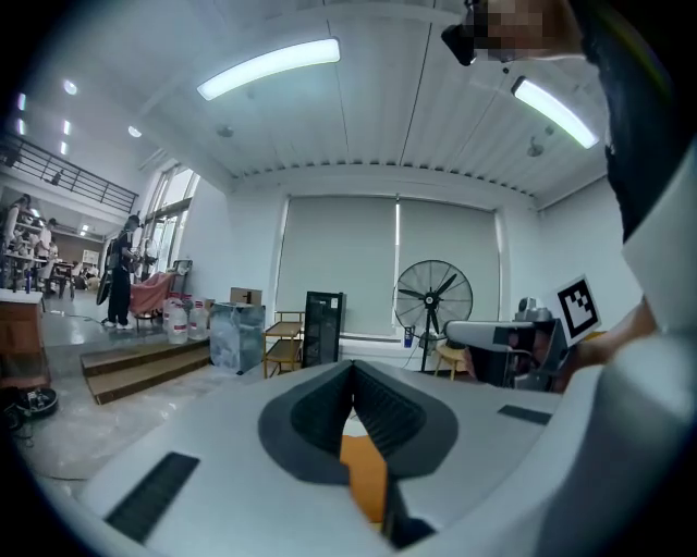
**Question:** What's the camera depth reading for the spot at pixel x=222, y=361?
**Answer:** 1.55 m

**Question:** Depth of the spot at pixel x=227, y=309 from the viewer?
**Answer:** 1.59 m

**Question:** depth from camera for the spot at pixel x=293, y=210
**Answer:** 2.42 m

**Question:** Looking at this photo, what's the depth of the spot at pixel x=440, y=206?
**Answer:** 2.22 m

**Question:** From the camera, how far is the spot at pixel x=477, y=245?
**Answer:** 2.13 m

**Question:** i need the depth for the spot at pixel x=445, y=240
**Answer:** 2.18 m

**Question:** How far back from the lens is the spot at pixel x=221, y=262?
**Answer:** 2.21 m

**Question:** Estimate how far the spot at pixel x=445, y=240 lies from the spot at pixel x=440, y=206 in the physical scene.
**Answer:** 0.57 m

